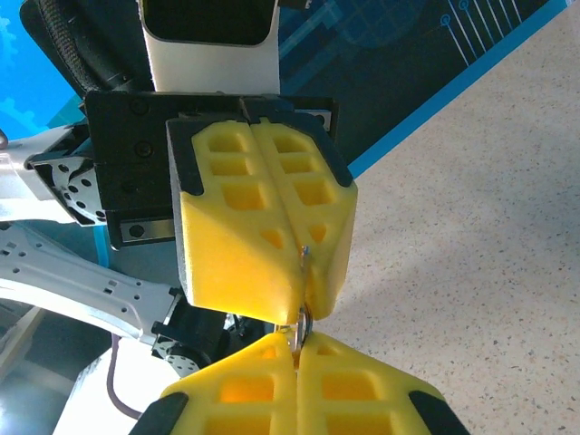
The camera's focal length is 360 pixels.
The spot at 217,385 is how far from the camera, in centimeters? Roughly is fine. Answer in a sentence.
The camera sees the spot at 217,385 at a depth of 7 centimeters.
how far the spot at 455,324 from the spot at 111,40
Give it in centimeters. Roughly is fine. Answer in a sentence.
The segment joining the spot at 455,324 and the spot at 111,40 has a length of 35 centimeters.
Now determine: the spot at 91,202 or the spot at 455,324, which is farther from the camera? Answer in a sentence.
In this photo, of the spot at 91,202 and the spot at 455,324, the more distant one is the spot at 455,324.
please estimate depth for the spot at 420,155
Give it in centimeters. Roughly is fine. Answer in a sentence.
The spot at 420,155 is at a depth of 55 centimeters.
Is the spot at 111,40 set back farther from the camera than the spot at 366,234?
no
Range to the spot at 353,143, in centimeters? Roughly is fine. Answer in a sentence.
The camera's distance to the spot at 353,143 comes out to 69 centimeters.
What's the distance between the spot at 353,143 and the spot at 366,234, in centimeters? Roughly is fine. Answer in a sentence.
The direct distance between the spot at 353,143 and the spot at 366,234 works out to 25 centimeters.
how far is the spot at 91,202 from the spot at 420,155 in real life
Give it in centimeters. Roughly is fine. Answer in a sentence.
As the crow flies, the spot at 420,155 to the spot at 91,202 is 47 centimeters.
